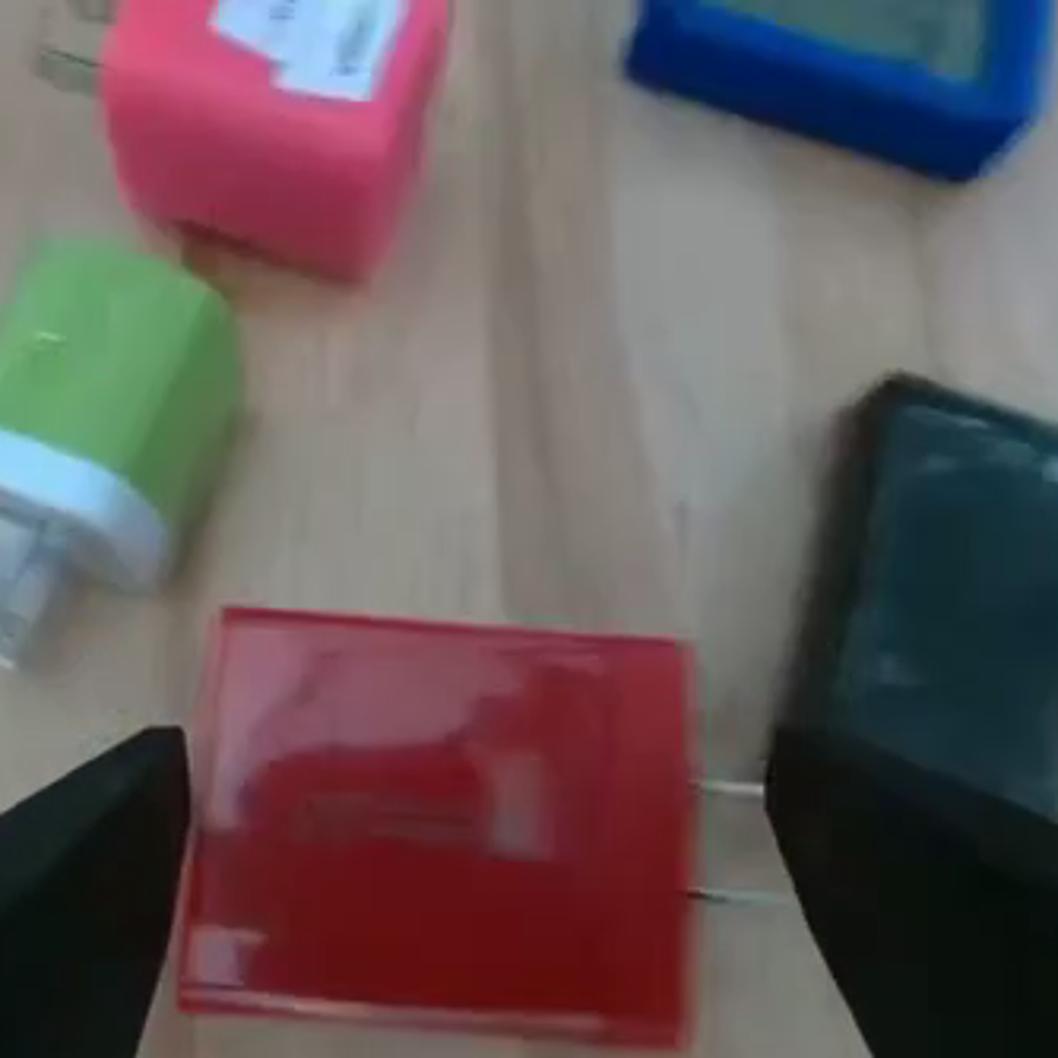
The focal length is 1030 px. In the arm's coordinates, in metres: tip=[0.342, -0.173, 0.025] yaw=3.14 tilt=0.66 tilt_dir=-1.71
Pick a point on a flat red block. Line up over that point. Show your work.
Flat red block: pixel (441, 828)
Going straight down, the gripper lands at: (460, 769)
Offset right in the image: about -0.002 m
Offset up in the image: about -0.007 m
Image right, in the arm's axes = (cos(yaw), sin(yaw)) = (cos(3.14), sin(3.14)) = (-1.000, 0.002)
Image up, in the arm's axes = (-sin(yaw), cos(yaw)) = (-0.002, -1.000)
Move = offset right * image right + offset up * image up = -0.002 * (-1.000, 0.002) + (-0.007) * (-0.002, -1.000) = (0.002, 0.007) m
New position = tip + move = (0.342, -0.173) + (0.002, 0.007) = (0.344, -0.166) m
Length of the move = sqrt(0.002^2 + 0.007^2) = 0.007 m
Lined up before moving (within 0.02 m)? 0.007 < 0.02, so yes
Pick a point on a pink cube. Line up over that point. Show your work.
Pink cube: pixel (277, 115)
Going straight down, the gripper lands at: (460, 769)
Offset right in the image: about -0.023 m
Offset up in the image: about 0.080 m
Image right, in the arm's axes = (cos(yaw), sin(yaw)) = (cos(3.14), sin(3.14)) = (-1.000, 0.002)
Image up, in the arm's axes = (-sin(yaw), cos(yaw)) = (-0.002, -1.000)
Move = offset right * image right + offset up * image up = -0.023 * (-1.000, 0.002) + 0.080 * (-0.002, -1.000) = (0.023, -0.080) m
New position = tip + move = (0.342, -0.173) + (0.023, -0.080) = (0.365, -0.253) m
Length of the move = sqrt(0.023^2 + (-0.080)^2) = 0.083 m
Lined up before moving (within 0.02 m)? 0.083 >= 0.02, so no
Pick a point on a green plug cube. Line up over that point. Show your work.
Green plug cube: pixel (80, 403)
Going straight down, the gripper lands at: (460, 769)
Offset right in the image: about -0.046 m
Offset up in the image: about 0.043 m
Image right, in the arm's axes = (cos(yaw), sin(yaw)) = (cos(3.14), sin(3.14)) = (-1.000, 0.002)
Image up, in the arm's axes = (-sin(yaw), cos(yaw)) = (-0.002, -1.000)
Move = offset right * image right + offset up * image up = -0.046 * (-1.000, 0.002) + 0.043 * (-0.002, -1.000) = (0.046, -0.043) m
New position = tip + move = (0.342, -0.173) + (0.046, -0.043) = (0.388, -0.216) m
Length of the move = sqrt(0.046^2 + (-0.043)^2) = 0.063 m
Lined up before moving (within 0.02 m)? 0.063 >= 0.02, so no
